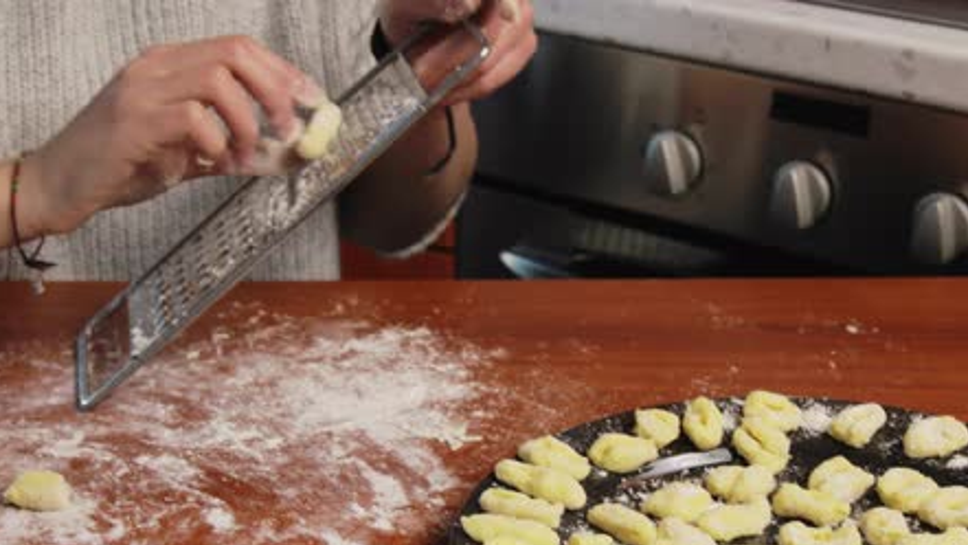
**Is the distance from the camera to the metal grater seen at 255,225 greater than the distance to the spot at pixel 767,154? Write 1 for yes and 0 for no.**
0

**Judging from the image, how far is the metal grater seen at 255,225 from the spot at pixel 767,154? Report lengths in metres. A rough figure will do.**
I'd say 0.45 metres.

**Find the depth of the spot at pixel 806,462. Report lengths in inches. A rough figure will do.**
Close to 43 inches.

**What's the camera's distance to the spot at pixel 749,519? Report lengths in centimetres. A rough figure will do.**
It's about 103 centimetres away.

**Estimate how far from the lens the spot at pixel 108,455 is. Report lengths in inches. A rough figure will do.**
The spot at pixel 108,455 sits about 45 inches away.

